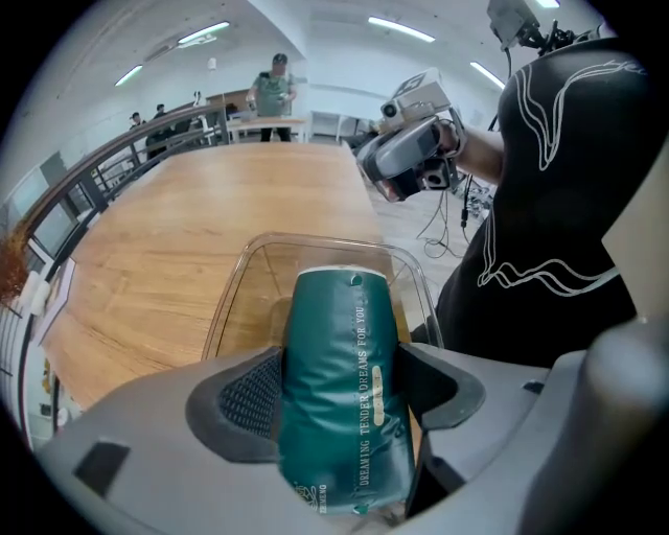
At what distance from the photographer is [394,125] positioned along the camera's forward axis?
0.145 metres

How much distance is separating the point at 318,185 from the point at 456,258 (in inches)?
72.86

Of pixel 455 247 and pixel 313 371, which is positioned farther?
pixel 455 247

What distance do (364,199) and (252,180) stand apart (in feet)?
1.001

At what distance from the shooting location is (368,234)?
298mm

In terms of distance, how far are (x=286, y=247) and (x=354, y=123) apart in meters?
5.115

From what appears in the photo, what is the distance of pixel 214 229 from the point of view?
0.241m

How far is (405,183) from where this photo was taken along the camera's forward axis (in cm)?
17.1

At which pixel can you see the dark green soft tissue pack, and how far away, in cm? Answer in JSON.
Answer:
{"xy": [337, 313], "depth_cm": 8.2}

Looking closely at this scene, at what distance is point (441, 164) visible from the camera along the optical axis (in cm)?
15.4

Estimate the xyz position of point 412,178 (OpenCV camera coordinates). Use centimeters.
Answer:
(8.7, -10.9, 16.7)

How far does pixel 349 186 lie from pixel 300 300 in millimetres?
407

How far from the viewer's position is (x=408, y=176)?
163 millimetres

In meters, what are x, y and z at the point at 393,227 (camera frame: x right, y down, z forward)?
(0.597, -0.464, 1.704)

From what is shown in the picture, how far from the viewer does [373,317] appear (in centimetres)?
8.4

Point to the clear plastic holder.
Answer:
(249,260)

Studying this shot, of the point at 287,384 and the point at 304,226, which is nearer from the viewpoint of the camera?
the point at 287,384

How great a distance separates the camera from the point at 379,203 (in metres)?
1.969

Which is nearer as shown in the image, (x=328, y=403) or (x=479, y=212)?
(x=328, y=403)
